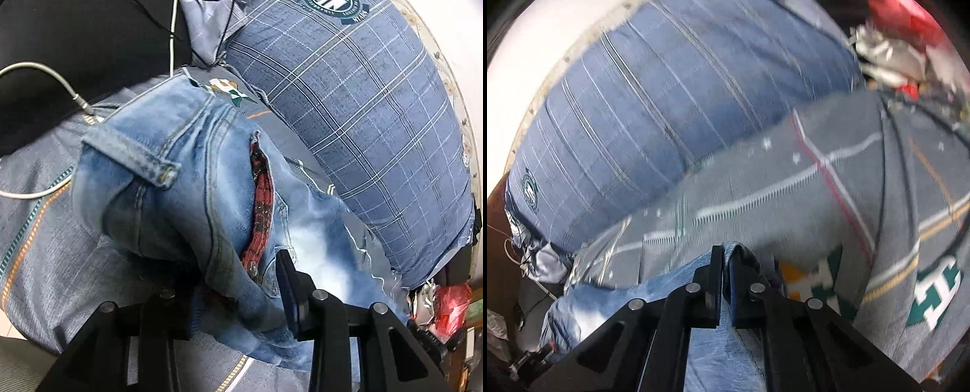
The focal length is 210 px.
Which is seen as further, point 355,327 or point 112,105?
point 112,105

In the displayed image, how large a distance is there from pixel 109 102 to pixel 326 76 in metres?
0.378

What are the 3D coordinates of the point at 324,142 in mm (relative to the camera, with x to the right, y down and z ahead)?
(176, -114, 411)

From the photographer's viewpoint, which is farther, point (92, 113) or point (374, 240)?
point (374, 240)

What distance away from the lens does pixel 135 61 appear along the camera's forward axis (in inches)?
7.63

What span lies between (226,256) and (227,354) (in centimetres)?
14.4

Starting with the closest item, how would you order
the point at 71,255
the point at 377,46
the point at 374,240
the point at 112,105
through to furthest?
the point at 71,255 < the point at 112,105 < the point at 377,46 < the point at 374,240

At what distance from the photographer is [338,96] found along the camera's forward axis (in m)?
0.357

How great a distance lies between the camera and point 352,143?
1.305 feet

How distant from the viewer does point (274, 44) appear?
0.326m

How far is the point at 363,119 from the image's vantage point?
368 millimetres

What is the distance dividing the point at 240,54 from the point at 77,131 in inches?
13.19

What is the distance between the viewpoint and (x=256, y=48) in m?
0.336

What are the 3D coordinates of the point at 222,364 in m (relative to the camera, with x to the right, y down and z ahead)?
(-0.019, 0.161, 0.151)

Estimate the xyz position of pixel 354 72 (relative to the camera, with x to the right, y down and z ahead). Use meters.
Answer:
(0.229, -0.255, 0.324)

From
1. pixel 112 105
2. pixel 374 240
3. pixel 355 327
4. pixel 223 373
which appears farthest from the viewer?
pixel 374 240

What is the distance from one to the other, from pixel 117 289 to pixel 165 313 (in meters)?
0.102

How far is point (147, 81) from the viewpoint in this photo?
229 mm

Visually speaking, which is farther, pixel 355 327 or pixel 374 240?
pixel 374 240

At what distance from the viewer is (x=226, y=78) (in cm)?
36.3

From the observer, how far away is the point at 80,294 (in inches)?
4.30

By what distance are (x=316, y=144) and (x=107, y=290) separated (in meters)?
0.433

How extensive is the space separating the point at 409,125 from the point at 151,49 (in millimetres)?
527
